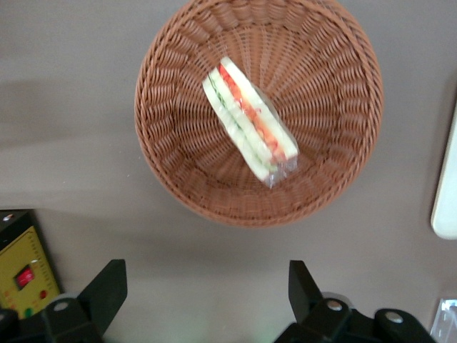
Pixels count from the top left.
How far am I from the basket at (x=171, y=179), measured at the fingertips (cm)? About 22.2 centimetres.
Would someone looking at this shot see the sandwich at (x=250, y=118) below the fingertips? No.
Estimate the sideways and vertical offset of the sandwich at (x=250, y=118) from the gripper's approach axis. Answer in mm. Right: 34 millimetres / up: 90 millimetres.
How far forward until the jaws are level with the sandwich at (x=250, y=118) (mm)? About 145 millimetres.
